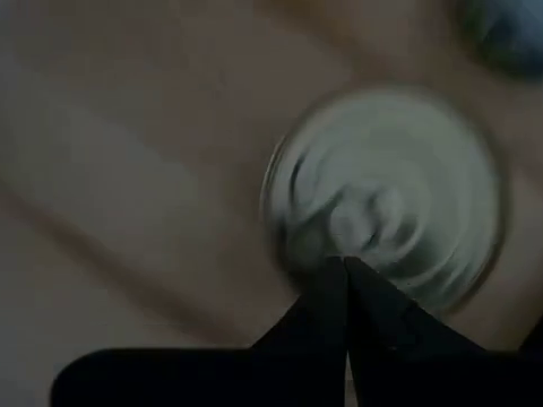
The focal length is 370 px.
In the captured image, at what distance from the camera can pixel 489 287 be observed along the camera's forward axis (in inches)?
6.39

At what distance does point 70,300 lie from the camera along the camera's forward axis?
16.1 centimetres

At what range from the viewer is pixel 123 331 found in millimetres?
162

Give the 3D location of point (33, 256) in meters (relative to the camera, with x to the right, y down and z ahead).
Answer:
(-0.096, 0.021, 0.160)

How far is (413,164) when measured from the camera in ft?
0.488

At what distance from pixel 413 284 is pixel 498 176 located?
0.065 meters

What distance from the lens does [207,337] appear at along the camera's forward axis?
0.532 feet

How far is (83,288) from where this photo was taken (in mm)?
161

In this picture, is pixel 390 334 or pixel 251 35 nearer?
pixel 390 334

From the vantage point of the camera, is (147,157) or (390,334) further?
(147,157)

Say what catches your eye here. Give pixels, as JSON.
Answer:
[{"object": "silver-lidded tin", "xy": [386, 197]}]

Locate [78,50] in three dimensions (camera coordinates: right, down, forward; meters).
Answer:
(-0.077, -0.062, 0.157)

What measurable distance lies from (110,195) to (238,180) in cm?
5.3

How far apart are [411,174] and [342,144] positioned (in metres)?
0.031

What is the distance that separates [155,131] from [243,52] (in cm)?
5.0

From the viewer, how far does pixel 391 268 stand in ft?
0.488

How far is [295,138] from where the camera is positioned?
158 mm

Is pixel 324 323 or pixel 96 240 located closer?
pixel 324 323
